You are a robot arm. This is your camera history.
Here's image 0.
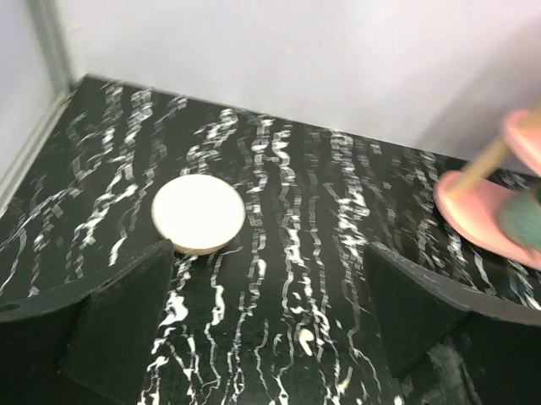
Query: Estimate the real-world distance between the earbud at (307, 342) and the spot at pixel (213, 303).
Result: 133 mm
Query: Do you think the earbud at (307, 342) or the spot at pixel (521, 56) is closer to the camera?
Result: The earbud at (307, 342)
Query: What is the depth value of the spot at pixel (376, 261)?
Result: 131 mm
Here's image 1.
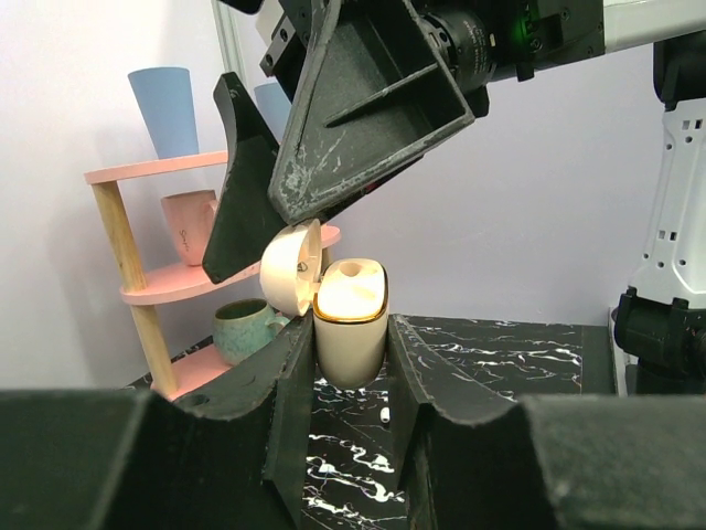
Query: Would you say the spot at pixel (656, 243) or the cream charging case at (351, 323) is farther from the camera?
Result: The spot at pixel (656, 243)
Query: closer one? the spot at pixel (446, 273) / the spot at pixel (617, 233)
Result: The spot at pixel (617, 233)
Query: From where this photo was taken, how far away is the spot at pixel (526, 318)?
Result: 827 mm
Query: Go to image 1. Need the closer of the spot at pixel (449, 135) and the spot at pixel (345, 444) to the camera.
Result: The spot at pixel (449, 135)
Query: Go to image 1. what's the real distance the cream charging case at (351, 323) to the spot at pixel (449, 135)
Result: 79 mm
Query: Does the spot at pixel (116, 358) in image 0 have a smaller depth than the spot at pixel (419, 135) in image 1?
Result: Yes
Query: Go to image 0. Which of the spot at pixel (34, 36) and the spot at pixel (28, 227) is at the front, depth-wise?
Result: The spot at pixel (28, 227)
